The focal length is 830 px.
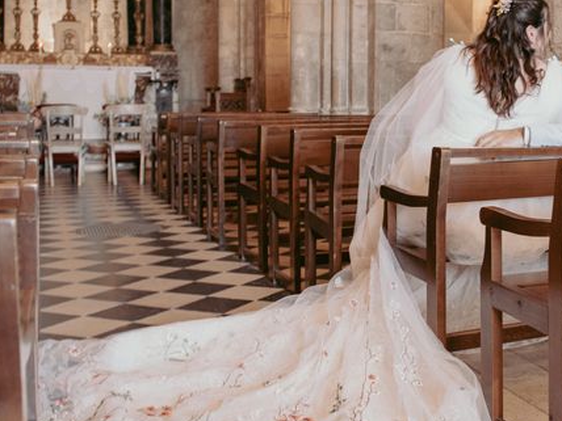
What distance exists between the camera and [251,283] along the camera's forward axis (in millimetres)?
5171

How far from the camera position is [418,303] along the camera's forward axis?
3.47m

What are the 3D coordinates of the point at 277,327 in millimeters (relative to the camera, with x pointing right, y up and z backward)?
(-13, -483, -3419)

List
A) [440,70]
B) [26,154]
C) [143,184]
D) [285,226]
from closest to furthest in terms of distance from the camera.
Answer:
[26,154] → [440,70] → [285,226] → [143,184]

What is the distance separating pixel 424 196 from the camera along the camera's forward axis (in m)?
3.22

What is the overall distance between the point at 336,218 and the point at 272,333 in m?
1.09

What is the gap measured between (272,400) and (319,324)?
58cm

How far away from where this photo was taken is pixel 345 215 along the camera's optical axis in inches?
185

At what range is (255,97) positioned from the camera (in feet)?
45.5

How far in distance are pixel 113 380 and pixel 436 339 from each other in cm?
119

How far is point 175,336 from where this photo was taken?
3401 mm

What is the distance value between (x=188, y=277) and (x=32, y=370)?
3.57m

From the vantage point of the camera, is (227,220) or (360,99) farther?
(360,99)

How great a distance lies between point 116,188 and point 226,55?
5.12 m

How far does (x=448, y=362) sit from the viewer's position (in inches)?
111

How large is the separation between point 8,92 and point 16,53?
1.96 metres

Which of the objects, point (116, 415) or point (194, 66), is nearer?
point (116, 415)

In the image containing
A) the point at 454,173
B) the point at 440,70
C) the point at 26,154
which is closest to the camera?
the point at 26,154

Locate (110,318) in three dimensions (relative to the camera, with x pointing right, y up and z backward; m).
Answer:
(-0.90, -0.57, -4.39)

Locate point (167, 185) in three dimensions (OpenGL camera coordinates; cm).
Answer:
(-129, 28, -940)

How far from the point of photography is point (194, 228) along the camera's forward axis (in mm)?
7396

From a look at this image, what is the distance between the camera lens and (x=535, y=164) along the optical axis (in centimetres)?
307
